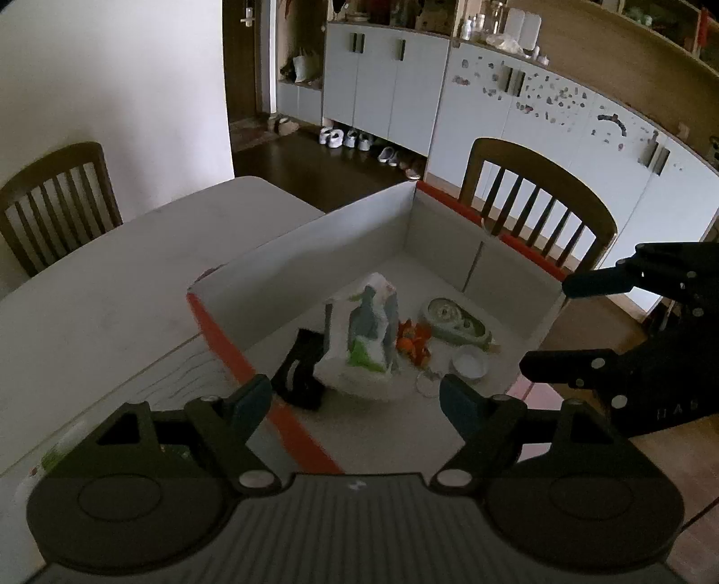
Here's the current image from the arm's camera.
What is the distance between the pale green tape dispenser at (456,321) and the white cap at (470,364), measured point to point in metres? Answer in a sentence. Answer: The distance of the pale green tape dispenser at (456,321) from the white cap at (470,364) is about 0.050 m.
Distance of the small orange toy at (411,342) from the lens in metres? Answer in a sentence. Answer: From the lens, the small orange toy at (411,342) is about 0.336 m away.
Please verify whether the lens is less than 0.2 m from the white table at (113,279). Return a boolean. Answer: False
